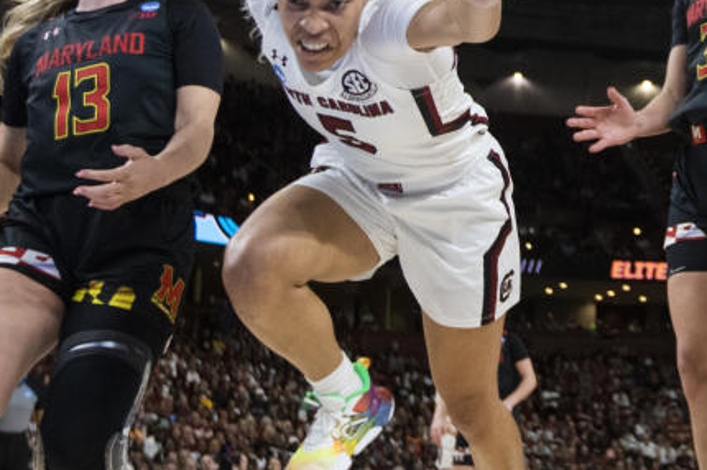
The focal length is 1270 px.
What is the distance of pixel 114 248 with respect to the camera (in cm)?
347

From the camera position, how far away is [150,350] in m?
3.46

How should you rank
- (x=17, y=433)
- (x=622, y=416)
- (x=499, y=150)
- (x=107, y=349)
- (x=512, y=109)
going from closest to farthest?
(x=107, y=349) → (x=499, y=150) → (x=17, y=433) → (x=622, y=416) → (x=512, y=109)

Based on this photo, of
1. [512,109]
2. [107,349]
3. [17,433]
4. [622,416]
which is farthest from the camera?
[512,109]

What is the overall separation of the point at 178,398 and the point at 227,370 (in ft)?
8.99

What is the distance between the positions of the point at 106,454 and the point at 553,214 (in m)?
31.1

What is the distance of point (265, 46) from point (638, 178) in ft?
107

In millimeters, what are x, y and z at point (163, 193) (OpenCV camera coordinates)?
(-531, -118, 3611)

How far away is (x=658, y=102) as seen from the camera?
4455mm

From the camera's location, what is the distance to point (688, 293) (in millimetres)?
4236

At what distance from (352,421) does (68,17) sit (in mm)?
1548

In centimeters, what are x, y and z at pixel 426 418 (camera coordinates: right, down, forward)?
(145, 362, 2515)

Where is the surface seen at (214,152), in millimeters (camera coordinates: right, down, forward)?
(-2870, -1728, 26639)

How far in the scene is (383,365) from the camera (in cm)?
2750

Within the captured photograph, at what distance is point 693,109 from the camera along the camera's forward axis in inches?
167

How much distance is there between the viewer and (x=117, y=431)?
329 centimetres

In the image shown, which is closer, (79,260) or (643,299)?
(79,260)

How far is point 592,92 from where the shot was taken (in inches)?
1428

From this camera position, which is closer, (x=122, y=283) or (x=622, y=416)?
(x=122, y=283)

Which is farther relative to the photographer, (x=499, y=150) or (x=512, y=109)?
(x=512, y=109)

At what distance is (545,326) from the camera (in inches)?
1319

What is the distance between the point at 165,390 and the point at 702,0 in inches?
634

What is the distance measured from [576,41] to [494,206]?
3096 cm
